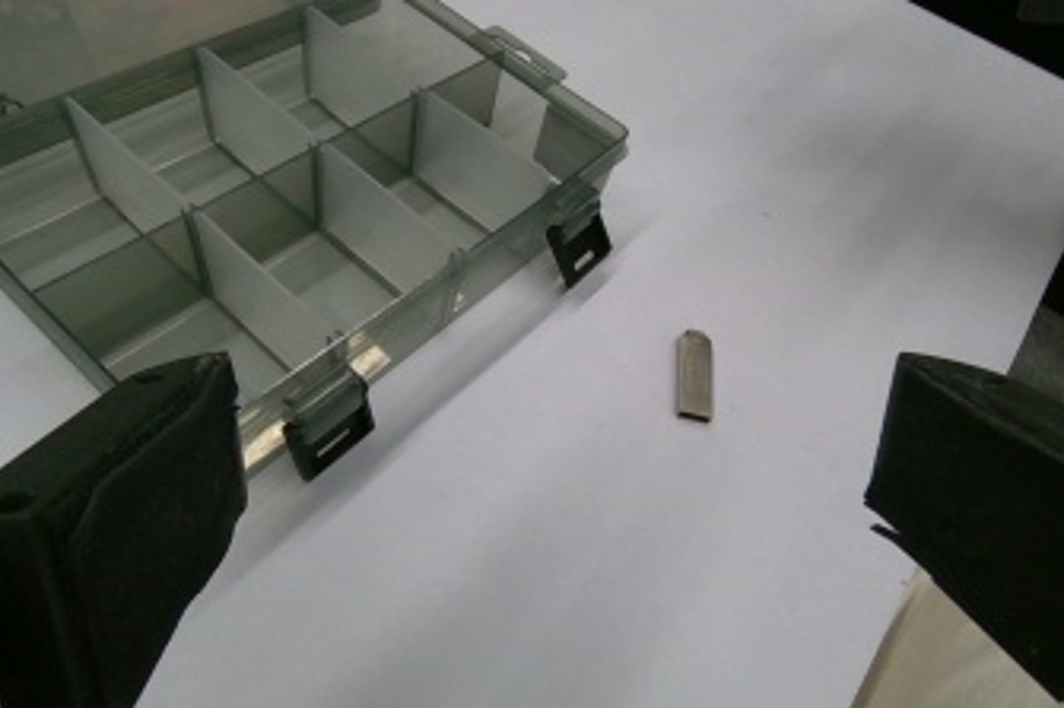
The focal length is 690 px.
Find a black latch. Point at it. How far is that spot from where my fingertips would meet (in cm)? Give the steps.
Where the fingertips would meet: pixel (576, 393), depth ~ 11.2 cm
Black latch: pixel (328, 420), depth ~ 19.4 cm
Forward = object depth - fingertip depth = 19.4 - 11.2 = 8.2 cm
Right of the fingertips ~ -6.2 cm
Down from the fingertips ~ 0.9 cm
Straight-line distance = sqrt(forward**2 + right**2 + down**2) = sqrt(8.2**2 + (-6.2)**2 + 0.9**2) = 10.3 cm
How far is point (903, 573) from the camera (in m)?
0.23
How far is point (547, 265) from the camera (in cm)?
27.5
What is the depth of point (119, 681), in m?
0.06
